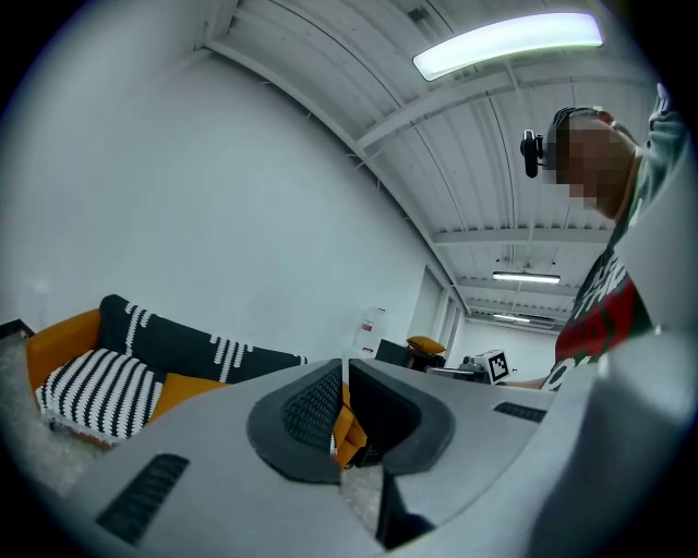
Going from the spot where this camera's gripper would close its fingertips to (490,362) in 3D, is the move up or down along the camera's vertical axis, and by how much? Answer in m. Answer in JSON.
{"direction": "down", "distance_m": 0.123}

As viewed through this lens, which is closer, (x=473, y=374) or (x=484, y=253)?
(x=473, y=374)

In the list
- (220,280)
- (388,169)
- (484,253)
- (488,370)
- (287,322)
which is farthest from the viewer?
(484,253)

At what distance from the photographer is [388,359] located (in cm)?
114.3

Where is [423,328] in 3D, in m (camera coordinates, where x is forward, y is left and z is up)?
(2.847, -1.477, -0.922)

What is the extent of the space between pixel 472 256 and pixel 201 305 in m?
3.42

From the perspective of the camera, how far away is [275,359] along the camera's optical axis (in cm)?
102.2

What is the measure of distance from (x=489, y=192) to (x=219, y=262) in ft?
7.86

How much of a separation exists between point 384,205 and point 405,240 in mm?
552

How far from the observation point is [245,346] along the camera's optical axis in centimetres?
90.9

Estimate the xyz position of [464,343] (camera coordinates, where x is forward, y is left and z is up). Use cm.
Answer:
(432.6, -374.4, -202.6)

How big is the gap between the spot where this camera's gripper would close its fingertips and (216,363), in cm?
109.3

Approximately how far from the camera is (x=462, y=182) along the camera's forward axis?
4.283 feet

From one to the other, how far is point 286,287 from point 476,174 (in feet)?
6.46

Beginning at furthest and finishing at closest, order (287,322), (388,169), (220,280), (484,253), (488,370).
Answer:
1. (484,253)
2. (388,169)
3. (287,322)
4. (220,280)
5. (488,370)

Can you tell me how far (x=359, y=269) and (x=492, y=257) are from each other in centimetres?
227.5

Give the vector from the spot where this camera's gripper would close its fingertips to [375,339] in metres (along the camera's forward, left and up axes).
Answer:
(1.333, -0.274, -0.497)

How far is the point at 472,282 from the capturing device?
2988 mm

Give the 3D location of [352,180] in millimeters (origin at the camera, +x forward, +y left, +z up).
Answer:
(1476, -79, 978)

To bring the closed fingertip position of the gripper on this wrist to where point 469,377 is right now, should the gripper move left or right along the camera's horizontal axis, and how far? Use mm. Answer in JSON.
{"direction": "right", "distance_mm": 247}

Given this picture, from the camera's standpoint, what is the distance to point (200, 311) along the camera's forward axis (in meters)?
0.81

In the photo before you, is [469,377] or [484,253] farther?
[484,253]

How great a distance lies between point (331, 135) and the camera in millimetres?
1285

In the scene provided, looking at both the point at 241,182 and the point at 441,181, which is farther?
the point at 441,181

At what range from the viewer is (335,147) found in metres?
1.33

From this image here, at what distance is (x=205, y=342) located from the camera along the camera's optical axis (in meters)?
0.75

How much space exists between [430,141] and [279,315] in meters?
1.91
